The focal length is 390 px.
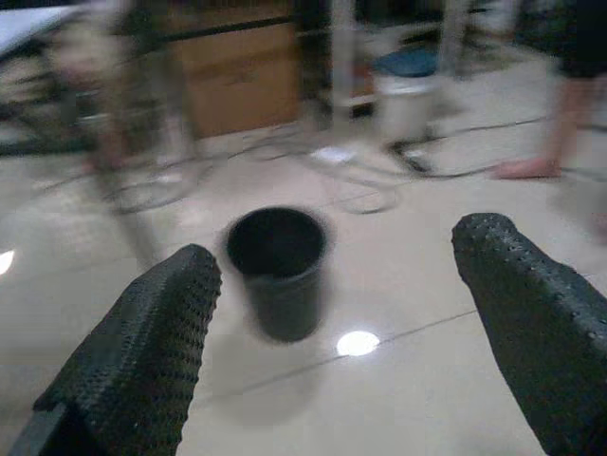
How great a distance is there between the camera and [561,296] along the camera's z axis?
6.5 cm

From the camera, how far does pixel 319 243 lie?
90.1 cm

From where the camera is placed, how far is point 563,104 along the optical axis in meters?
1.141

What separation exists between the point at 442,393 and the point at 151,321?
883 millimetres

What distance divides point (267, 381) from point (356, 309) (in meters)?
0.280

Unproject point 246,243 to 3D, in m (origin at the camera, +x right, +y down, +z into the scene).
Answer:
(-0.148, 0.037, 0.939)

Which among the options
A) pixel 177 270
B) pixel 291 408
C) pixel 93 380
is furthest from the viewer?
pixel 291 408

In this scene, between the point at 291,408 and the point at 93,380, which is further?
the point at 291,408

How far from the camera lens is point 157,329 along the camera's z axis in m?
0.067

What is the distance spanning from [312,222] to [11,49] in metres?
0.611

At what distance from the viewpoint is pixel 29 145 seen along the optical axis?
0.754 m

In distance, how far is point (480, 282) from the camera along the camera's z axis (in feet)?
0.281

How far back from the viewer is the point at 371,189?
1.354 metres

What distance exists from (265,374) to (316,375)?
0.384ft

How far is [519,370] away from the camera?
0.076 m

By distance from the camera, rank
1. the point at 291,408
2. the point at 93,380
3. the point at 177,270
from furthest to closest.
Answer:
the point at 291,408
the point at 177,270
the point at 93,380

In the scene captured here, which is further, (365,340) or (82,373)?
(365,340)

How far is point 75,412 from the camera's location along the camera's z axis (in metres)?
0.052

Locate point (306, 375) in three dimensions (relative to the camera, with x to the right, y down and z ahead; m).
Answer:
(0.000, 0.332, 0.871)

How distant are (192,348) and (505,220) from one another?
8.8cm

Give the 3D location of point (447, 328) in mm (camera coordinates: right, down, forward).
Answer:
(339, 241, 930)

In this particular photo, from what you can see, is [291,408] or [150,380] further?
[291,408]
